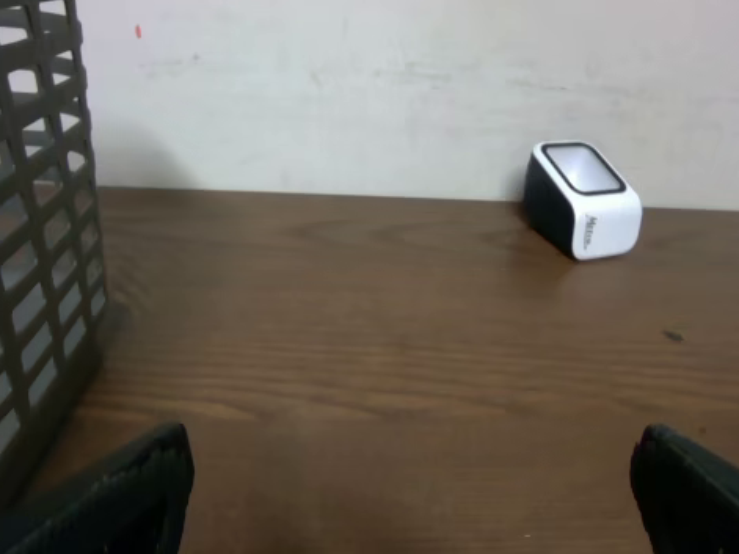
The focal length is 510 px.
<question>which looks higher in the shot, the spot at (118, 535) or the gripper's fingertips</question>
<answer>The gripper's fingertips.</answer>
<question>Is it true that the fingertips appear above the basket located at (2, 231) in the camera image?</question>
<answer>No.</answer>
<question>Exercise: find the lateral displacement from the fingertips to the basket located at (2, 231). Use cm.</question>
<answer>17.5 cm to the left.</answer>
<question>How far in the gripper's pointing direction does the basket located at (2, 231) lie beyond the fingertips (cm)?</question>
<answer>13.1 cm.</answer>
